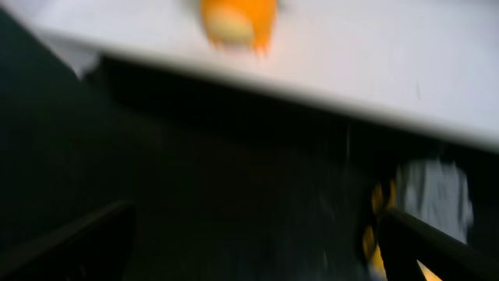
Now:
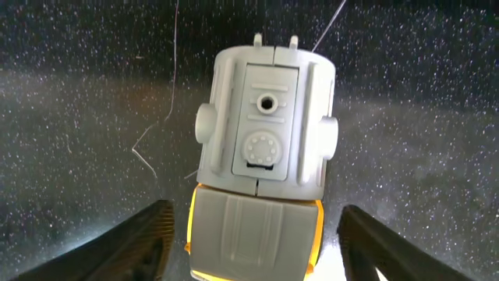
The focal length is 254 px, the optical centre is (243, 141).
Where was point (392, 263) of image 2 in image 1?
on the gripper
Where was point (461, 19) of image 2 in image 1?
out of view
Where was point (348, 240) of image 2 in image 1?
on the gripper
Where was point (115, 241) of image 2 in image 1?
on the gripper
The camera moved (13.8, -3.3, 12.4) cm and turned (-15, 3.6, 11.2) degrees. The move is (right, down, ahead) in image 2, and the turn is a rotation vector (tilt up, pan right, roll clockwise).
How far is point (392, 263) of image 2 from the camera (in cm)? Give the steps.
Match in image 1: it moves with the camera, so can't triangulate
Depth ≈ 6.1 cm
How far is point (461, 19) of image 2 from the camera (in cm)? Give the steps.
Match in image 1: out of view, so can't triangulate
Depth ≈ 15.2 cm
